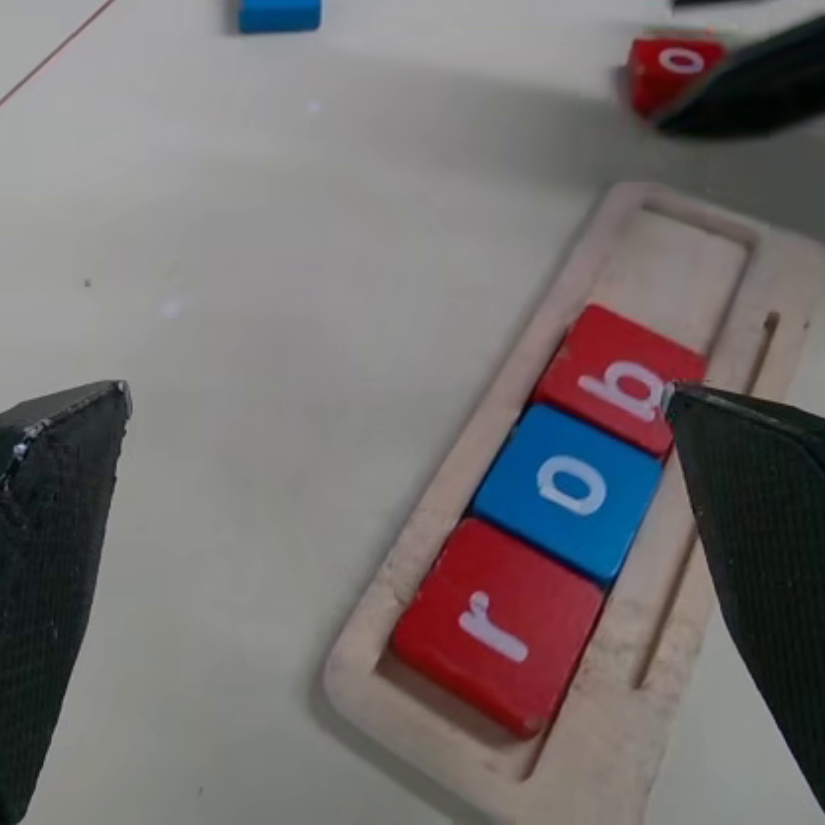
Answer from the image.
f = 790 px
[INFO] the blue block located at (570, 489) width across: 3 cm
